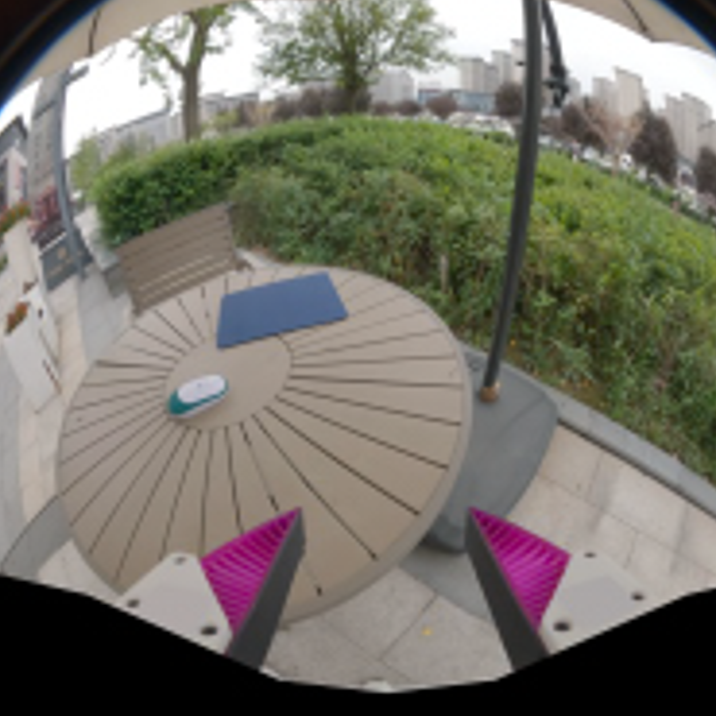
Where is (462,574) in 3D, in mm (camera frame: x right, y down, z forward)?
(316, 674, 863)

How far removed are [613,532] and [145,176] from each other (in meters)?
4.220

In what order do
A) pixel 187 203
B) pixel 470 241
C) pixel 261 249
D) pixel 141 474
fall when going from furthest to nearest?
pixel 187 203 > pixel 261 249 > pixel 470 241 > pixel 141 474

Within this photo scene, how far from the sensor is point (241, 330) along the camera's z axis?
619mm

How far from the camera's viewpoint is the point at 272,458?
407 millimetres

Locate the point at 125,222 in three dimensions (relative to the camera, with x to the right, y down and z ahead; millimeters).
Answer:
(-2340, -1394, 2539)

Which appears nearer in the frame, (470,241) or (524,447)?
(524,447)

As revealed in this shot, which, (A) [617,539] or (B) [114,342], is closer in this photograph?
(B) [114,342]

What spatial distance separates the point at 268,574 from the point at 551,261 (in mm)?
1580

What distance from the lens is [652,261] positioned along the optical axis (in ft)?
3.239

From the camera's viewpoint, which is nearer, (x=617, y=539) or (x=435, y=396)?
(x=435, y=396)

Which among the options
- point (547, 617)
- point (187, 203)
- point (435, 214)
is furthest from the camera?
point (187, 203)

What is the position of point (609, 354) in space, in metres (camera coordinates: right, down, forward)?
(1.132, -0.043, 1.227)

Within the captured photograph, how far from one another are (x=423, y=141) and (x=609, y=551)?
2.985 metres

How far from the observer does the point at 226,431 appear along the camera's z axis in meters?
0.446

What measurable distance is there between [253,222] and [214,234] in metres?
1.727

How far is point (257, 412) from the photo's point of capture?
0.467 metres

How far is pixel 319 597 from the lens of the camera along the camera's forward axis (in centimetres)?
26.8

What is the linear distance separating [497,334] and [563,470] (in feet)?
2.082

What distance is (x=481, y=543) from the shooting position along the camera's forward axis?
10.8 centimetres

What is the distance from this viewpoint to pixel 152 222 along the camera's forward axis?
9.057 ft

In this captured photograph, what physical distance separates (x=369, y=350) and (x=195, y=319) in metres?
0.398

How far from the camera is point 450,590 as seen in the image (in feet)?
2.721
